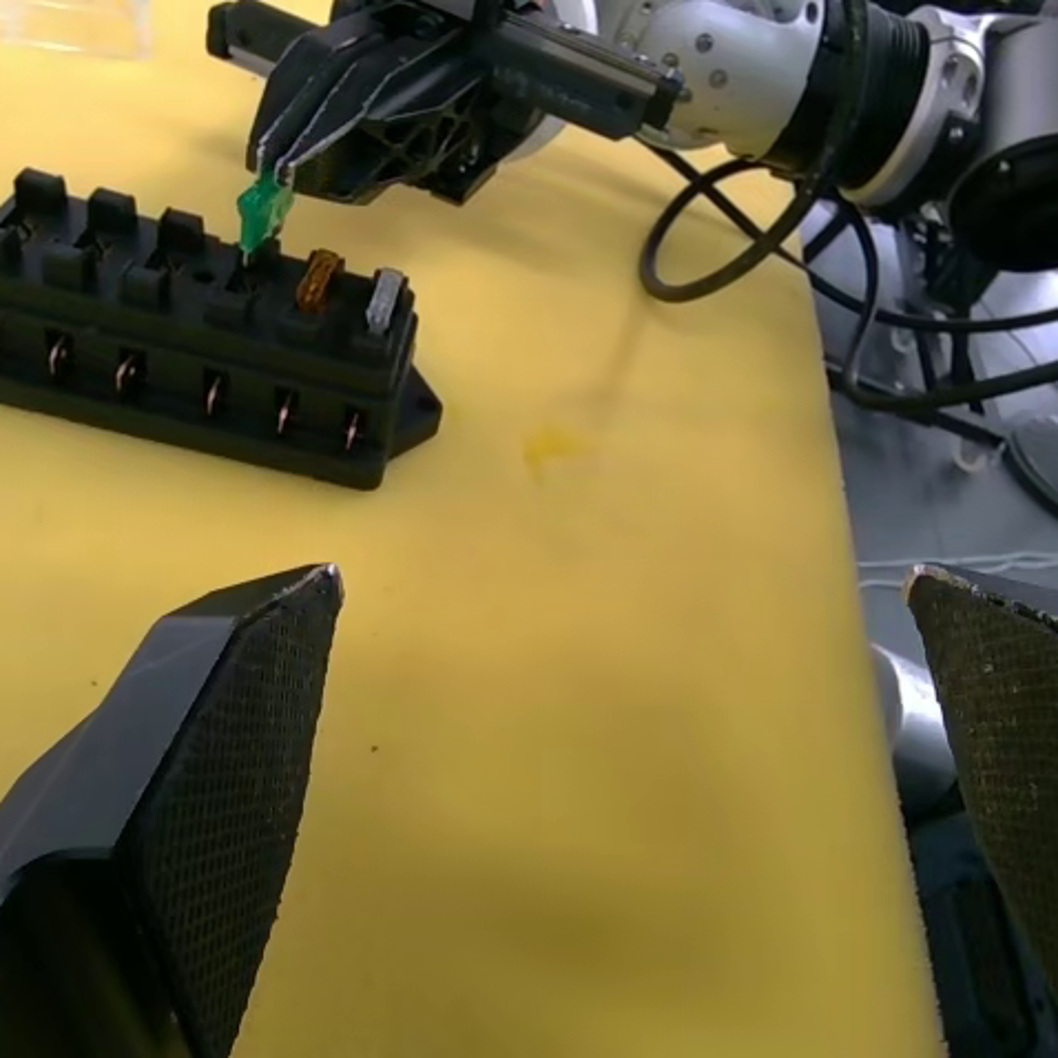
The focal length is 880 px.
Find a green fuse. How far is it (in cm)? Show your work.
Position in the image: (260, 206)
Opposite edges: (239, 238), (285, 184)
Size in the image = sqrt((285 - 239)**2 + (238 - 184)**2) = 71 px
Physical size ~ 1.5 cm
Distance = focal length * physical size / size in the image = 880 * 1.5 / 71 = 18.6 cm
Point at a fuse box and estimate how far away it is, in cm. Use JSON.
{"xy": [191, 353], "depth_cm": 18.8}
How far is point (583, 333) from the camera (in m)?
0.276
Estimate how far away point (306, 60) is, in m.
0.181
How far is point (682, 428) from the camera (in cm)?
25.7
